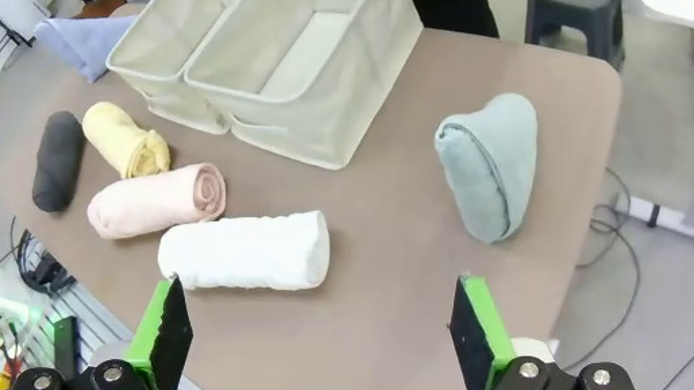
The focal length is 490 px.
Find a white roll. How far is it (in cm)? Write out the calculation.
Position in the image: (235, 253)
Edges: (240, 217), (247, 287)
Size in pixels = sqrt((247 - 240)**2 + (287 - 217)**2) = 70 px
True size ~ 8.3 cm
Depth = focal length * true size / size in pixels = 490 * 8.3 / 70 = 58.1 cm
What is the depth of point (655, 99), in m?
1.396
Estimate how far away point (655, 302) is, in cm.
110.3
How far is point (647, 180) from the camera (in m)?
1.287
